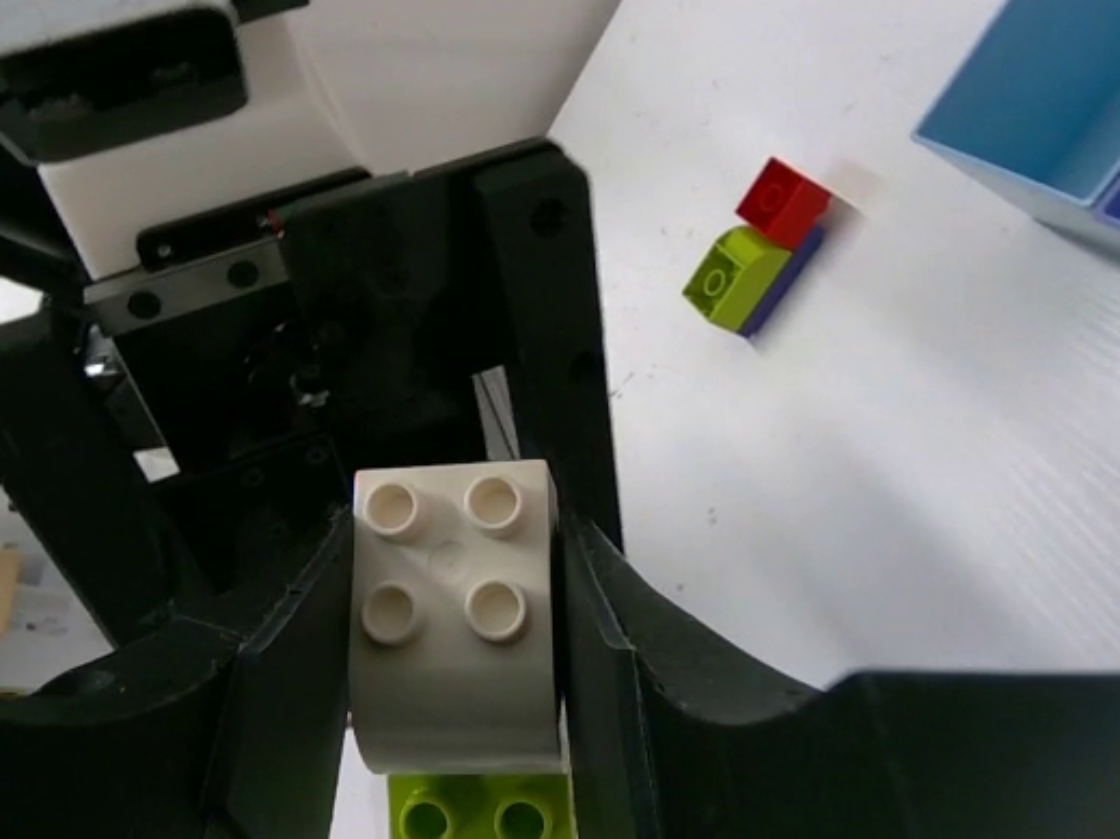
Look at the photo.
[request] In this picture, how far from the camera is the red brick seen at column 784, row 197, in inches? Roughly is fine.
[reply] 15 in from the camera.
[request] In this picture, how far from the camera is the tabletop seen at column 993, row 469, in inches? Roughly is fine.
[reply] 12 in from the camera.
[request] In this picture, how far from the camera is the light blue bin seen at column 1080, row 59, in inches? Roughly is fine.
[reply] 11 in from the camera.
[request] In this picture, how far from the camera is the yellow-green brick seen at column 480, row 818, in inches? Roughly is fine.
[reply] 5 in from the camera.
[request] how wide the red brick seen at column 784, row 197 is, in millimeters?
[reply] Close to 37 mm.
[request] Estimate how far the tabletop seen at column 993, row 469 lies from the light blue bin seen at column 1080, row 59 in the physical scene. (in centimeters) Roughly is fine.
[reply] 14 cm
